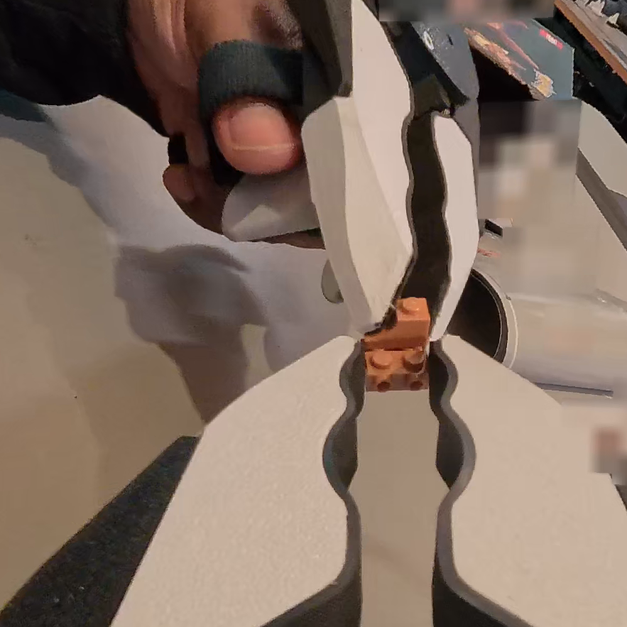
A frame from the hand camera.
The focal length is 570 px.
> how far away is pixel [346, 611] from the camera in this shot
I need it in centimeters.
6.9 centimeters
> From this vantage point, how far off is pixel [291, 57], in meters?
0.174 meters
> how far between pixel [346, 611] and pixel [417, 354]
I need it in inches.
3.1 inches
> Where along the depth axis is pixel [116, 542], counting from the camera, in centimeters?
7.7 centimeters
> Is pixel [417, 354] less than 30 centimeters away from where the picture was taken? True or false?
True
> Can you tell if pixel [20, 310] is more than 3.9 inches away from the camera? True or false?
True
